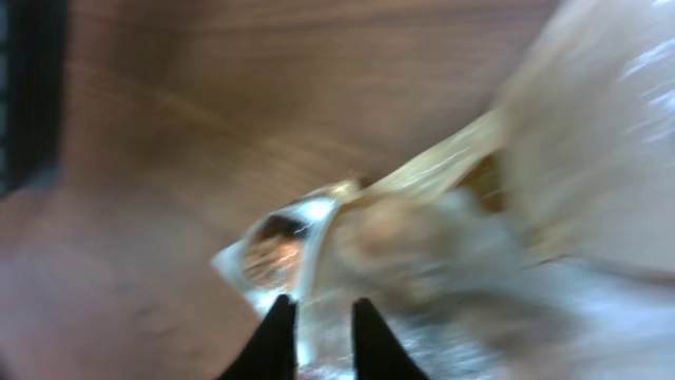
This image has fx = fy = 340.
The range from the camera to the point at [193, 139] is 22.3 cm.
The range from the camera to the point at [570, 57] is 11.9 cm.
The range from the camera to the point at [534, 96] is 12.5 cm.
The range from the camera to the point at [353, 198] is 14.2 cm.
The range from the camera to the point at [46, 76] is 29.6 cm.
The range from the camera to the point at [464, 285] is 12.4 cm.
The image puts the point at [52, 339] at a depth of 36.1 cm.
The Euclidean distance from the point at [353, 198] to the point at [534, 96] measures 7.8 cm.
